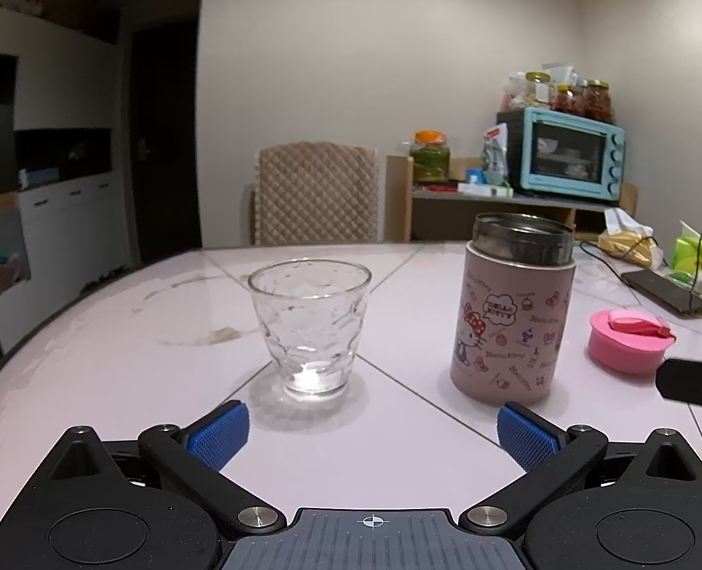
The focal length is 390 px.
Prompt: What's the distance from my viewpoint to the spot at [383, 139] in meters? Leave out the unit.
Response: 1.39

Prompt: Tell me: the spot at [168, 175] or the spot at [401, 5], which is nearer the camera?
Response: spot at [401, 5]

Prompt: Is the distance from the camera to the spot at [456, 110] greater than the distance to the spot at [558, 147]? Yes or no?
Response: yes

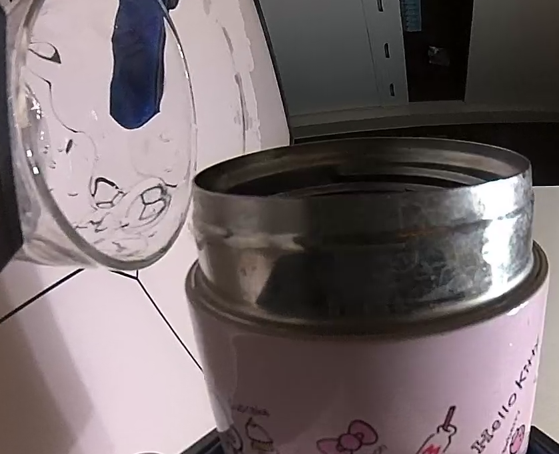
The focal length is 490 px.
Prompt: What's the distance from my viewpoint to the spot at [407, 203] in meters? Leave out the unit.
Response: 0.07

Prompt: Tell me: the spot at [345, 411] or the spot at [315, 16], which is nearer the camera?
Response: spot at [345, 411]

Prompt: Is the distance from the camera to the spot at [424, 266] greater than the distance to the spot at [321, 63]? Yes or no?
Response: no

